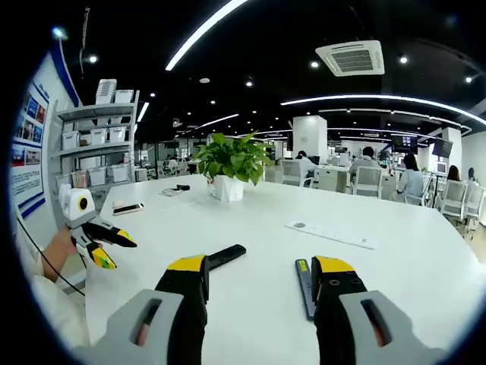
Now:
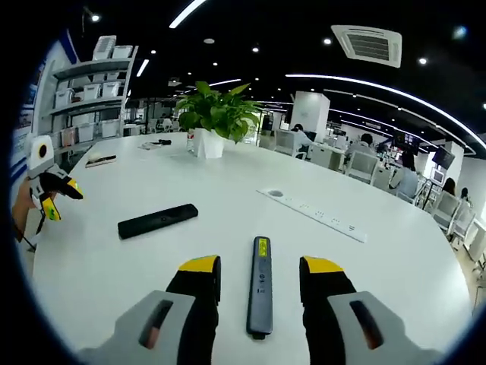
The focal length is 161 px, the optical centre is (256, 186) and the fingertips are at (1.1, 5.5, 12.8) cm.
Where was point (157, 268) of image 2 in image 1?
[229, 300]
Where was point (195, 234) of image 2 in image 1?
[249, 267]
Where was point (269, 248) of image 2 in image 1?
[307, 265]
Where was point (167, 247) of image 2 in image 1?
[231, 281]
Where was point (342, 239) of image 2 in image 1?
[359, 251]
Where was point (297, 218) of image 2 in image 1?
[321, 242]
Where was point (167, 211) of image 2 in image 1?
[221, 253]
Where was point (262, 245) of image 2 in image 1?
[302, 264]
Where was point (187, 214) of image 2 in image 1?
[238, 253]
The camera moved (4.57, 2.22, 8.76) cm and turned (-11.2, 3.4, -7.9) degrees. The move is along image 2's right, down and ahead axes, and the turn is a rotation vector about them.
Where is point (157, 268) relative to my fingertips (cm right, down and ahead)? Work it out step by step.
Same point in image 1: (229, 300)
Lens distortion: too large to triangulate
Estimated depth ≈ 15.3 cm
Right of the camera ≈ -12.4 cm
Down from the camera ≈ 10.1 cm
From the fingertips = (right, down, depth) - fingertips = (-12.4, 10.1, 15.3) - (1.1, 5.5, 12.8) = (-13.5, 4.6, 2.5) cm
Between the fingers? no
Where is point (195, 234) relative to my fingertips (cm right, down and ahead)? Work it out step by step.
Same point in image 1: (249, 267)
Lens distortion: too large to triangulate
Estimated depth ≈ 23.0 cm
Right of the camera ≈ -9.5 cm
Down from the camera ≈ 7.4 cm
From the fingertips = (right, down, depth) - fingertips = (-9.5, 7.4, 23.0) - (1.1, 5.5, 12.8) = (-10.6, 1.9, 10.2) cm
Between the fingers? no
